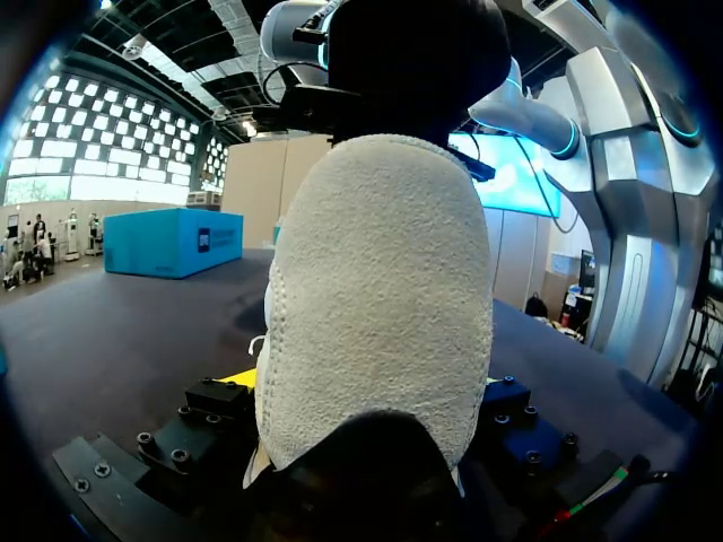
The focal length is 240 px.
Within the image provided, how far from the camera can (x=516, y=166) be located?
55.17 inches

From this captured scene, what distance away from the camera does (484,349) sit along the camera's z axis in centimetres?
5.1

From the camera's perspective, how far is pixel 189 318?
0.731 feet

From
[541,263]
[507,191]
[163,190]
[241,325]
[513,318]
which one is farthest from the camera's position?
[163,190]

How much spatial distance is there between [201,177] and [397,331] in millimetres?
6711

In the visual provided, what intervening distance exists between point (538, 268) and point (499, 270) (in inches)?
22.66

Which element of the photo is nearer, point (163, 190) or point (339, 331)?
point (339, 331)

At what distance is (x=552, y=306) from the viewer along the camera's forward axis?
203.1 centimetres

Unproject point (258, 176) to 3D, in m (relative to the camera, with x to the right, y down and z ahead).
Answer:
(-1.117, -1.094, 2.295)

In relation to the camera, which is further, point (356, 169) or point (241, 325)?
point (241, 325)

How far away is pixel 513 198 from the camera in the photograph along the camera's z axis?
1.482 meters

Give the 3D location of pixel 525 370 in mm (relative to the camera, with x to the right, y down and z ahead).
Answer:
(155, 88, 171)

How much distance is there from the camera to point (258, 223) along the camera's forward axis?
7.870 feet

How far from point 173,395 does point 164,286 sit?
32.1cm

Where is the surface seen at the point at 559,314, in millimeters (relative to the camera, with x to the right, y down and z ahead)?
(2172, 415, 1899)

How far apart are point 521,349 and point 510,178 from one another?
1788 millimetres

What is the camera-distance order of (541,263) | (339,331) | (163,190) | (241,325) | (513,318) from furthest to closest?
(163,190)
(541,263)
(513,318)
(241,325)
(339,331)

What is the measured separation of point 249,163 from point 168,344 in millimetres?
2720

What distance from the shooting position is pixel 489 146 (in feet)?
5.002

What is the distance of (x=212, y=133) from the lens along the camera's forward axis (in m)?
4.773

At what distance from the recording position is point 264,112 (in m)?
0.096

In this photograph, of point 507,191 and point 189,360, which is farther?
point 507,191

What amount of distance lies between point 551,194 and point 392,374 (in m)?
1.947
